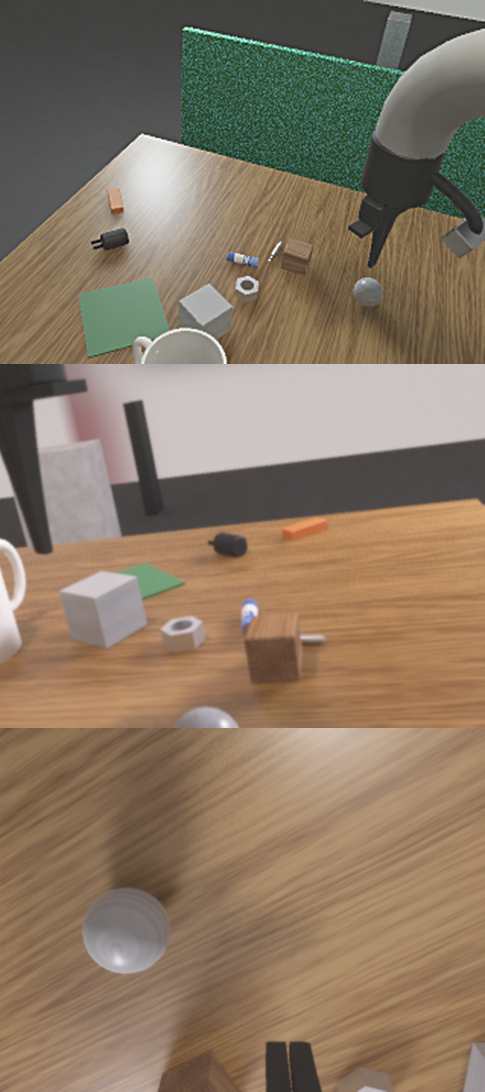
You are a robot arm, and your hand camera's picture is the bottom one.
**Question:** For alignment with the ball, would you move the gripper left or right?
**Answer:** left

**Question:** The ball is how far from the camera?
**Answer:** Somewhere near 218 mm.

